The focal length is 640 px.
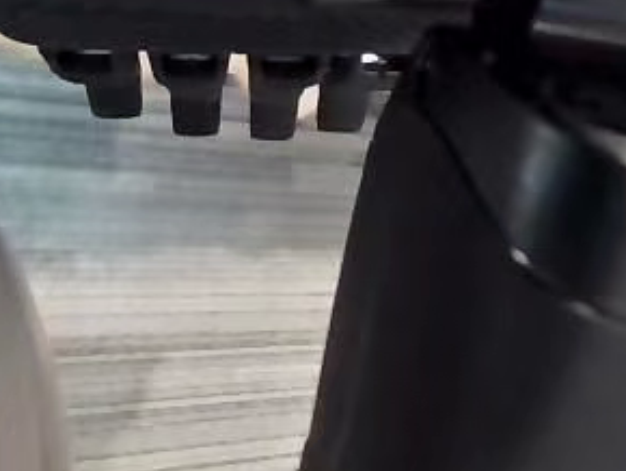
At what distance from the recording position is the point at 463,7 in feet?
0.205

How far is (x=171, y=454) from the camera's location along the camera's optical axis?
2.131 ft

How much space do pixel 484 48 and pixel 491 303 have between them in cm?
2.3

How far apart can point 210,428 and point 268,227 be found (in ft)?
0.712

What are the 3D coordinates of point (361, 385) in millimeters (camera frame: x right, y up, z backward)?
(5, -15, -66)

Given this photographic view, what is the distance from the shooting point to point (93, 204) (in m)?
0.651

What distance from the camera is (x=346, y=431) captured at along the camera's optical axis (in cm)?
6.9

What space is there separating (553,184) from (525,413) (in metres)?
0.018

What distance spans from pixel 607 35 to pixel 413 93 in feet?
0.056

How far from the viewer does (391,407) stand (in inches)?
2.47

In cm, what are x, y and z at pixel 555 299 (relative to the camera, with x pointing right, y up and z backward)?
(1.7, -0.4, -5.0)

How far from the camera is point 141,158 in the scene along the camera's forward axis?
68.0 cm

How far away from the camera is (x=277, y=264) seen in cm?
72.8

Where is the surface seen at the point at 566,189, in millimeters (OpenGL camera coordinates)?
(18, 3, -48)

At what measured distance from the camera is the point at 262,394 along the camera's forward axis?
697 millimetres

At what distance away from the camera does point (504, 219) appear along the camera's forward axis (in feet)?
0.167

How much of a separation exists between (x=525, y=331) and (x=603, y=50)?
0.024 meters
